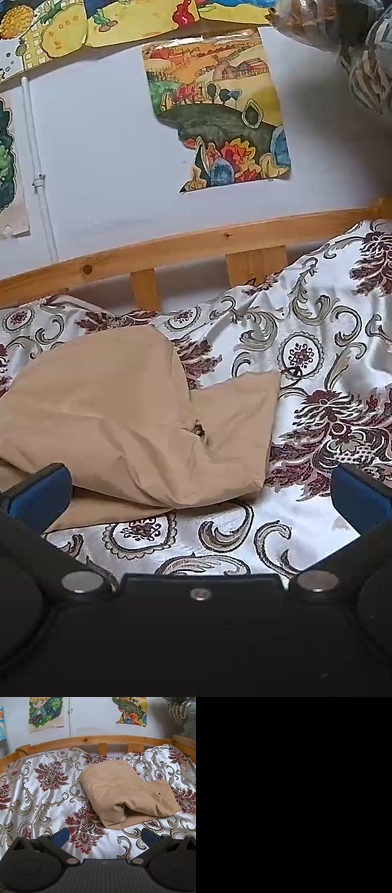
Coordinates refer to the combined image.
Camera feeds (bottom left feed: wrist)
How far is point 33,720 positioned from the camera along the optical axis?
54.4 centimetres

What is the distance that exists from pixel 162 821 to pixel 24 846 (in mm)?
330

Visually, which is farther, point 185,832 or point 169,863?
point 185,832

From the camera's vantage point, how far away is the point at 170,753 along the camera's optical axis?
1.726 feet

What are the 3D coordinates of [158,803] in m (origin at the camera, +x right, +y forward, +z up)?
(0.159, 0.268, -0.021)

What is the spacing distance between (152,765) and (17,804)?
0.612 m

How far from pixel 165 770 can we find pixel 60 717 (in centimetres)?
70.8

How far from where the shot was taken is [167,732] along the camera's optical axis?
667mm

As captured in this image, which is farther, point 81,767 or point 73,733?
point 73,733

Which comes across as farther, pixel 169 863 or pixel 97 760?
pixel 97 760

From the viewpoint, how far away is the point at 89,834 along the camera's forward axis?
10.18 inches

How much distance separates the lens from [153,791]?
13.53 inches

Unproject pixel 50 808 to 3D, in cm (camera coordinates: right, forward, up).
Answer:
(-15.7, 34.8, -4.2)

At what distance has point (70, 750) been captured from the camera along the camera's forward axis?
603 mm

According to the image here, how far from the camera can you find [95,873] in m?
0.048

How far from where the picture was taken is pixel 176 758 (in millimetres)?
492

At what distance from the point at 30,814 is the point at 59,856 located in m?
0.286
